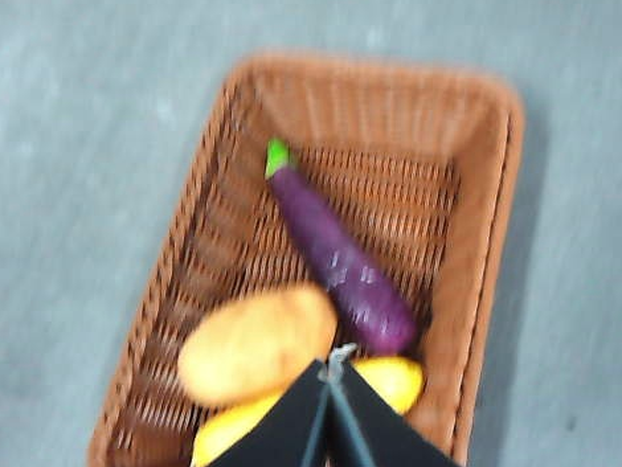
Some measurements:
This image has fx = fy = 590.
Where along the depth axis is the surface at 150,357, counting from the camera, in mm?
Answer:
The estimated depth of the surface at 150,357 from the camera is 344 millimetres.
Please tell me the depth of the yellow vegetable at pixel 392,381 as seen from the camera. Use mm.
Answer:
Along the camera's viewing axis, the yellow vegetable at pixel 392,381 is 323 millimetres out.
Which is closest to the camera between the brown wicker basket at pixel 486,179 and the surface at 309,429?
Answer:
When the brown wicker basket at pixel 486,179 and the surface at 309,429 are compared by distance to the camera, the closer is the surface at 309,429.
For this image, determine the depth of the tan potato at pixel 257,344. Use mm.
Answer:
The camera sees the tan potato at pixel 257,344 at a depth of 317 millimetres.
Which is closer to the camera if you compare the surface at 458,457 and the purple eggplant at pixel 340,262?
Answer:
In this photo, of the surface at 458,457 and the purple eggplant at pixel 340,262, the one closer to the camera is the surface at 458,457.
